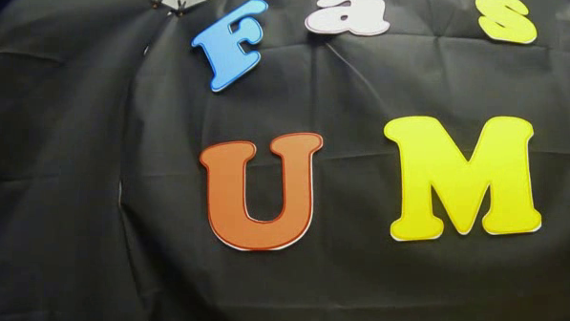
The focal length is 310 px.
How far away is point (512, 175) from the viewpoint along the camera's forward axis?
512 millimetres

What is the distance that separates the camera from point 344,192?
2.050 feet

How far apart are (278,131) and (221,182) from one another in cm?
19.0

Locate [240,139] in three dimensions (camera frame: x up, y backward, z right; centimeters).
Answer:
(6.2, -74.3, -11.0)

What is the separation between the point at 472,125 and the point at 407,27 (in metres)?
0.355

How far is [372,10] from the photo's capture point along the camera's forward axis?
2.437ft

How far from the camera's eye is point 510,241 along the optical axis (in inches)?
18.89

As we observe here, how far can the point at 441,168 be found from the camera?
56.2cm

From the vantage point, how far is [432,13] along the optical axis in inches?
27.13

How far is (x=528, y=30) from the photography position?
1.942ft

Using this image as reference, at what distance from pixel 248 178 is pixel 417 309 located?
19.73 inches

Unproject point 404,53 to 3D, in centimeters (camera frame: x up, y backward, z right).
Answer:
(31.4, -67.1, 26.0)

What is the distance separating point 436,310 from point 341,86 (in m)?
0.612

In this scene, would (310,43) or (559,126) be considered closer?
(559,126)

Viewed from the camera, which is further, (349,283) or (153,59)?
(153,59)

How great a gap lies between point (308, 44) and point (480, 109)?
464mm

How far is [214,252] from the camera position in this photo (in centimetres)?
68.9

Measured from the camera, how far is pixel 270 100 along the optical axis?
746mm

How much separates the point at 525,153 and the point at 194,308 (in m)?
0.906

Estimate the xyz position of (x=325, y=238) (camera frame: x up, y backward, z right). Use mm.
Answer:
(-185, -619, 82)
